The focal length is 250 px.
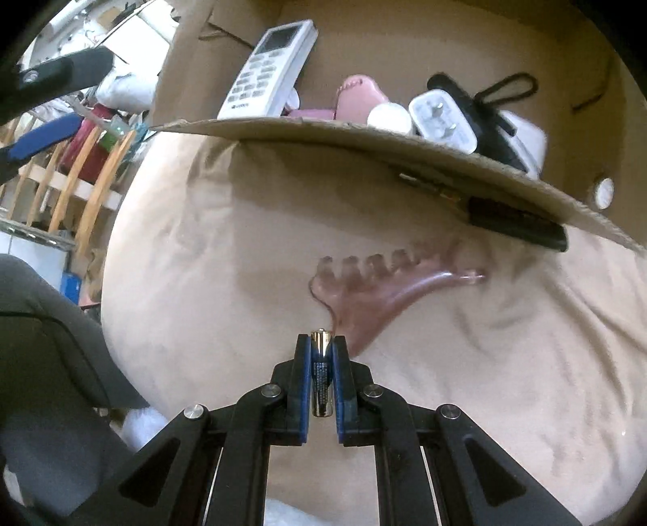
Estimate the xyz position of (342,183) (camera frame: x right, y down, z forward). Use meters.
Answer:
(0.012, -0.056, 0.154)

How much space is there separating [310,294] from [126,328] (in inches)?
5.46

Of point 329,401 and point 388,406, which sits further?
point 329,401

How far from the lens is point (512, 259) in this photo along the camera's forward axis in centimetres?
12.9

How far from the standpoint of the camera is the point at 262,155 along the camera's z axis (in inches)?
6.48

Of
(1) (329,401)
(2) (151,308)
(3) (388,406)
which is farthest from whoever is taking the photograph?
(2) (151,308)

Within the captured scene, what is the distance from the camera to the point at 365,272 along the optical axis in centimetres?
14.1

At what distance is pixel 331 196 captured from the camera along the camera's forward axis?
6.08 inches

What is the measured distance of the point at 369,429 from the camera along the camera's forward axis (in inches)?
2.45

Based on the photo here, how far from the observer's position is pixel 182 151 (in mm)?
166

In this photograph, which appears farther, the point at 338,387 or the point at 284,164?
the point at 284,164

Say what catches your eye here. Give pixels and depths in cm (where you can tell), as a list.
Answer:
- battery (322, 374): 10.3 cm
- bed (465, 384)

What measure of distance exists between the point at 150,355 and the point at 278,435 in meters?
0.125

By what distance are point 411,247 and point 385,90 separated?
0.110 meters

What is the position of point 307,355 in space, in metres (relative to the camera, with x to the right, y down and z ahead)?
(-0.007, 0.036, 0.100)

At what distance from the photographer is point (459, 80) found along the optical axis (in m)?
0.117

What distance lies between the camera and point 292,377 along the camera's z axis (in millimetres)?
86

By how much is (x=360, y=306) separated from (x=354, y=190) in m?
0.072
